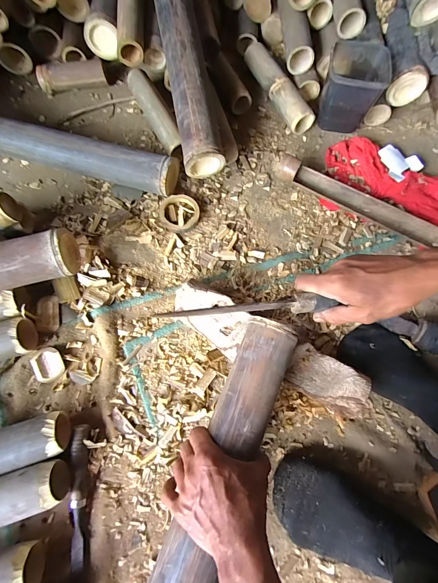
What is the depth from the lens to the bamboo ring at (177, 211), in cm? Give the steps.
Edges: (158, 213), (200, 213)
Real size across the view ≈ 8.3 cm
Size in the image = 200 - 158 = 42 px
Focal length ≈ 290 px
Distance from the camera = focal length × real size / size in the image = 290 × 8.3 / 42 = 57.3 cm
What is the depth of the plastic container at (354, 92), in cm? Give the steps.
Edges: (368, 40), (343, 133)
Real size across the view ≈ 20.6 cm
Size in the image = √((368 - 343)² + (133 - 40)²) = 96 px
Distance from the camera = focal length × real size / size in the image = 290 × 20.6 / 96 = 62.2 cm
